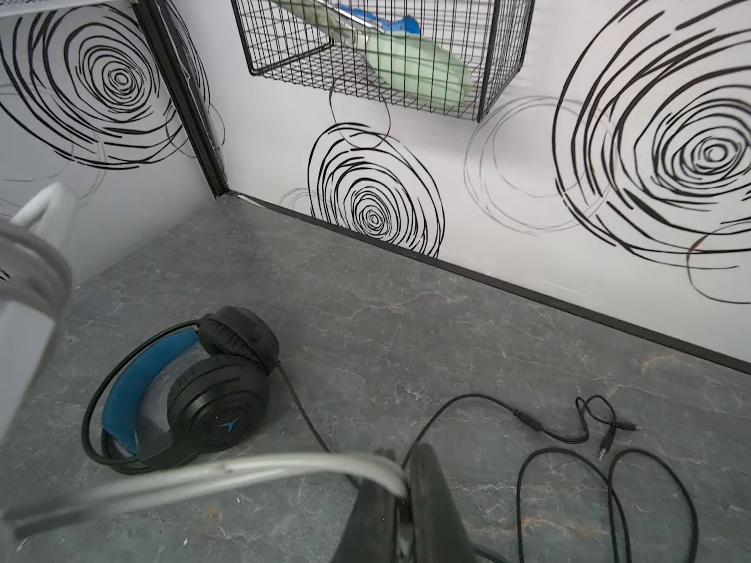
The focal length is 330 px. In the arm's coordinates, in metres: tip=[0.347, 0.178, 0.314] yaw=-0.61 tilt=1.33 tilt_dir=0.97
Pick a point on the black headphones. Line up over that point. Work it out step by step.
Black headphones: pixel (218, 398)
Spot straight below the gripper: below the image
Offset right in the image ≈ -0.187 m
Offset up in the image ≈ 0.142 m
Image right, in the arm's axes = (cos(yaw), sin(yaw)) = (cos(-0.61), sin(-0.61)) = (0.820, -0.573)
Image up, in the arm's axes = (-sin(yaw), cos(yaw)) = (0.573, 0.820)
Move = offset right · image right + offset up · image up = -0.187 · (0.820, -0.573) + 0.142 · (0.573, 0.820) = (-0.072, 0.224) m
New position = tip + move = (0.347, 0.178) + (-0.072, 0.224) = (0.275, 0.402) m
Distance to move = √((-0.072)² + 0.224²) = 0.235 m
Lined up to begin with (within 0.02 m)? 0.235 ≥ 0.02, so no
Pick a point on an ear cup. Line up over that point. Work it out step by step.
Ear cup: pixel (234, 331)
Spot straight below the gripper: below the image
Offset right in the image ≈ -0.196 m
Offset up in the image ≈ 0.218 m
Image right, in the arm's axes = (cos(yaw), sin(yaw)) = (cos(-0.61), sin(-0.61)) = (0.820, -0.573)
Image up, in the arm's axes = (-sin(yaw), cos(yaw)) = (0.573, 0.820)
Move = offset right · image right + offset up · image up = -0.196 · (0.820, -0.573) + 0.218 · (0.573, 0.820) = (-0.036, 0.291) m
New position = tip + move = (0.347, 0.178) + (-0.036, 0.291) = (0.311, 0.469) m
Distance to move = √((-0.036)² + 0.291²) = 0.293 m
Lined up to begin with (within 0.02 m)? 0.293 ≥ 0.02, so no
